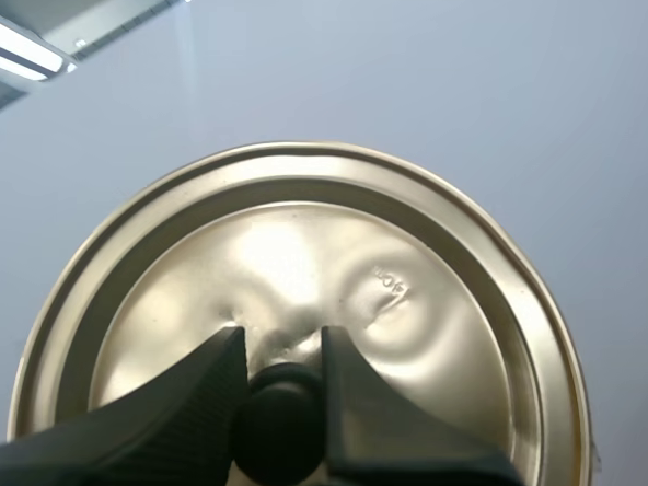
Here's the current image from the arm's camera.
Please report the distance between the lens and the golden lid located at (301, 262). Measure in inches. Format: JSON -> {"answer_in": 5.6}
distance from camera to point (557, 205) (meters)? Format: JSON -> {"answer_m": 0.290}
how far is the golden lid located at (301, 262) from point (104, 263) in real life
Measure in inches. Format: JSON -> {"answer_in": 2.6}
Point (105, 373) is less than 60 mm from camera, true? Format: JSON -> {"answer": false}
